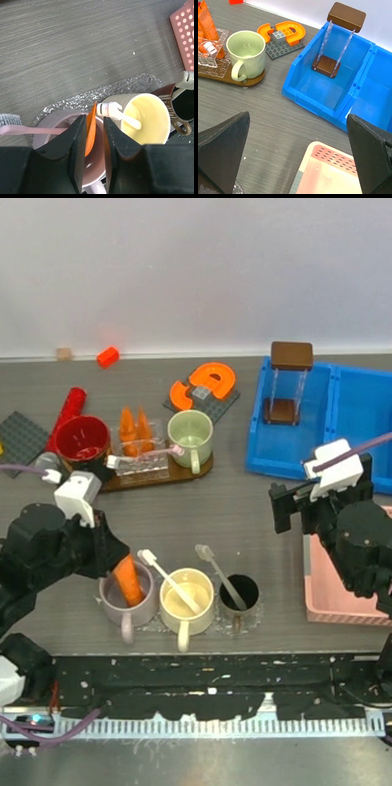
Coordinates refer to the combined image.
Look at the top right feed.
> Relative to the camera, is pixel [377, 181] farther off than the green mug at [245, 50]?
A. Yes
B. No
B
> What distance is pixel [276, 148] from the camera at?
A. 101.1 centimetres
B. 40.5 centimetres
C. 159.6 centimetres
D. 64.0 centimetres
B
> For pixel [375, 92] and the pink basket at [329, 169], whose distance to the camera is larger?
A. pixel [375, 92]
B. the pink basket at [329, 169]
A
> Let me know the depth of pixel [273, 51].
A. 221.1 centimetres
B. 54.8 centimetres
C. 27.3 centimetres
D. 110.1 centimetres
B
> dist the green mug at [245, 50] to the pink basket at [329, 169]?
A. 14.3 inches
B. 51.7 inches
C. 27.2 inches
A
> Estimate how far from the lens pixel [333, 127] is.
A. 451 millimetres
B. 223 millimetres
A
